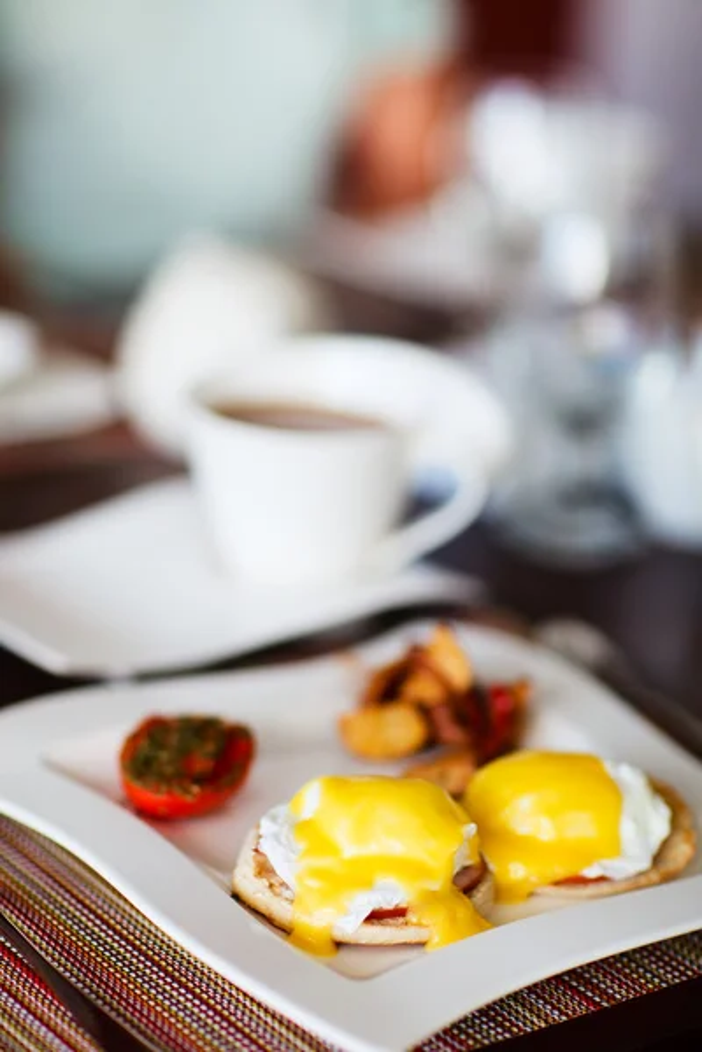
Ignore everything else; how wide is the red garnish at (185, 765) (millimetres)? Number only.
49
What size is the toasted muffin half at (281, 902) along its longest edge (millimetres)? Number only.
84
Estimate how far from the lens the breakfast food at (365, 865) is. (Unit: millimetres) Number only.
629
